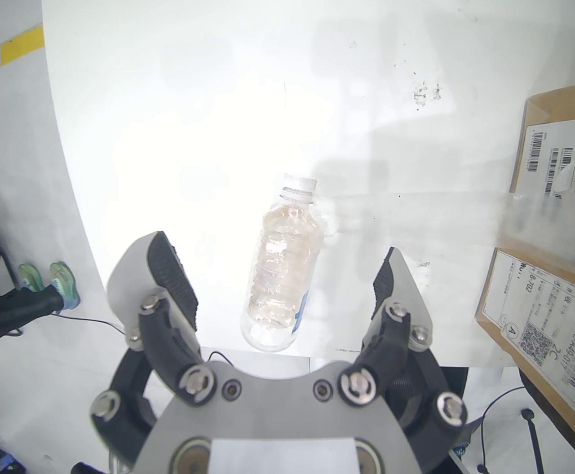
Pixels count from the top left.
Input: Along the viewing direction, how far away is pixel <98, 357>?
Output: roughly 131 centimetres
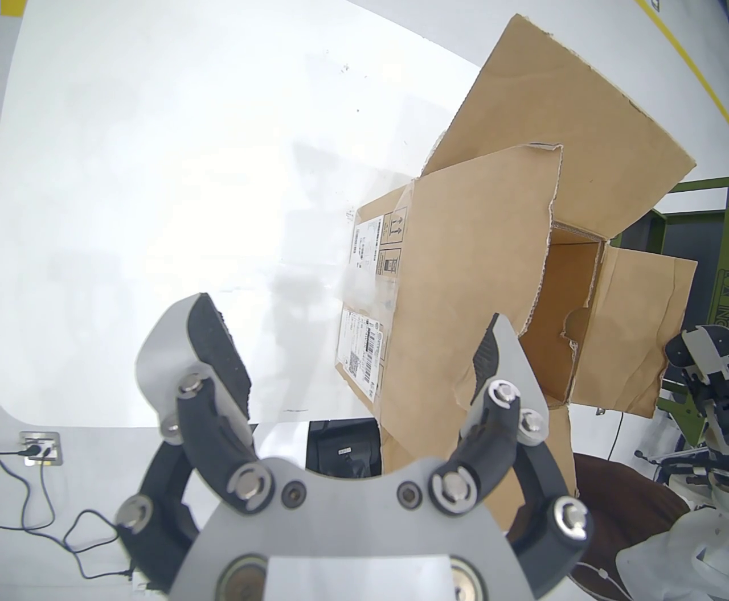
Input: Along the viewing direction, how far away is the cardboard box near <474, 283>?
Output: roughly 17 centimetres
